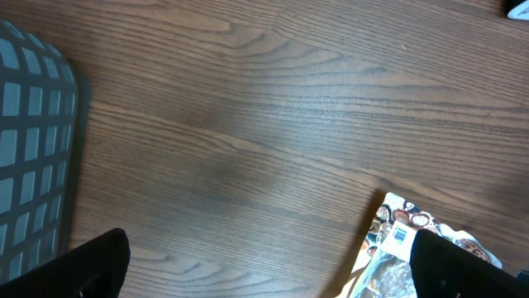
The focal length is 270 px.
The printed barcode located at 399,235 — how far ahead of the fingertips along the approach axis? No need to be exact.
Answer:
7 inches or so.
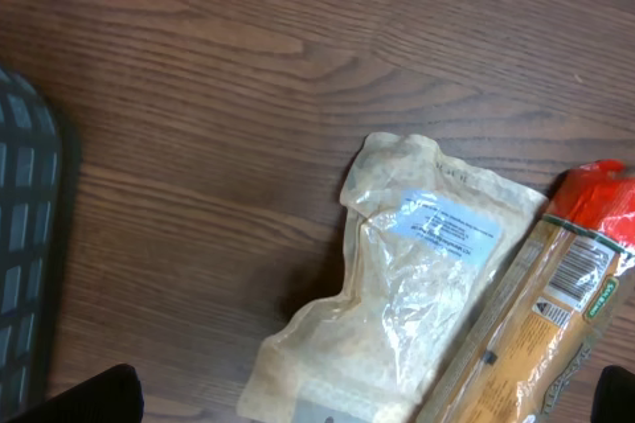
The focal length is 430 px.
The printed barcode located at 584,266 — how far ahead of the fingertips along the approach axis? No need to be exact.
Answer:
6 inches or so.
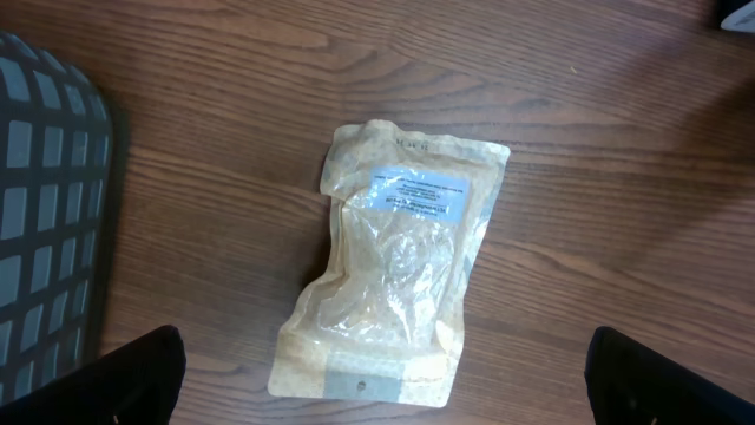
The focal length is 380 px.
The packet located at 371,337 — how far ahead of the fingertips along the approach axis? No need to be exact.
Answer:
6 inches or so.
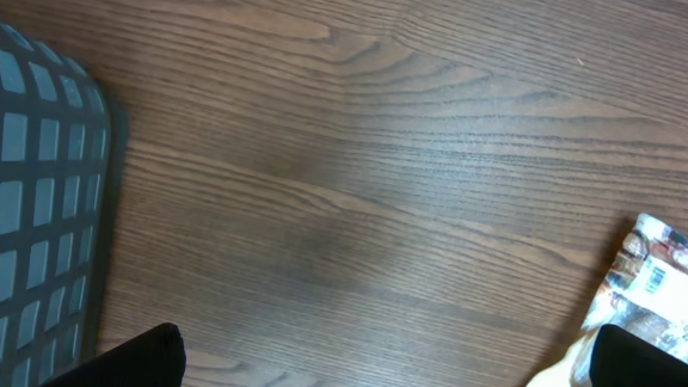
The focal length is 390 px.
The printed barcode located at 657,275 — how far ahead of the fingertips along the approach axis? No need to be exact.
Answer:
8 inches or so.
